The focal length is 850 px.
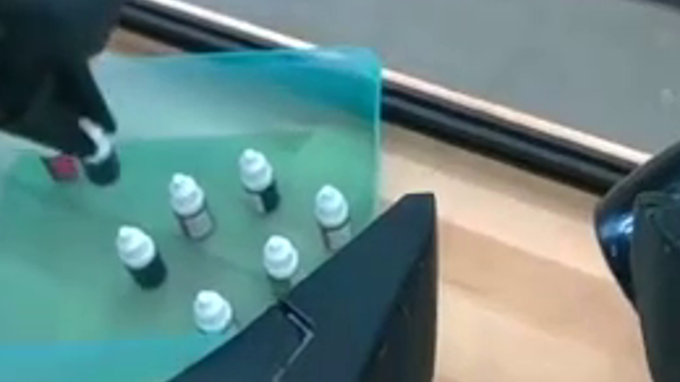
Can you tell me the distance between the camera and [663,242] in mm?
95

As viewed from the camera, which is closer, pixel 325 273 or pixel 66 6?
pixel 325 273

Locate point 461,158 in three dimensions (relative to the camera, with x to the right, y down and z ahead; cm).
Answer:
(7.8, -2.1, 53.9)

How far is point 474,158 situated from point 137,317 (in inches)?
8.56

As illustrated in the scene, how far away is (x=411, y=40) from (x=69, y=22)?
1430 millimetres

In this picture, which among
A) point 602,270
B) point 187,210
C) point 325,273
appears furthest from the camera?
point 187,210

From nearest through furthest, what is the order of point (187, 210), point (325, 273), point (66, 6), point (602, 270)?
1. point (325, 273)
2. point (66, 6)
3. point (602, 270)
4. point (187, 210)

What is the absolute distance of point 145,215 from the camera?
54.5 cm

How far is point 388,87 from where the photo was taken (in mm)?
563

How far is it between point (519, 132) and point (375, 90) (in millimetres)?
95

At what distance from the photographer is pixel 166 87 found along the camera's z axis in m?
0.550

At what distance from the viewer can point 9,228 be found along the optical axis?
553mm

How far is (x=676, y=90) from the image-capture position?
5.278 feet

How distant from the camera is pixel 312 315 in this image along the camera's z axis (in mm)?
75

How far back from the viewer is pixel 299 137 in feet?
1.851

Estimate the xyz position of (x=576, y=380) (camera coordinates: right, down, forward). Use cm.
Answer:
(12.6, 10.0, 44.9)

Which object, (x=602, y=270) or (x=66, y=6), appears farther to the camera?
(x=602, y=270)

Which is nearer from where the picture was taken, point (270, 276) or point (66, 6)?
point (66, 6)

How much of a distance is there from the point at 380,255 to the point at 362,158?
0.461m

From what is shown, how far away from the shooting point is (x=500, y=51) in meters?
1.728

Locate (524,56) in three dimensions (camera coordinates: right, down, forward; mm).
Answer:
(381, -276, 1709)

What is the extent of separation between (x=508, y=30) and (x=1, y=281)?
140.1cm
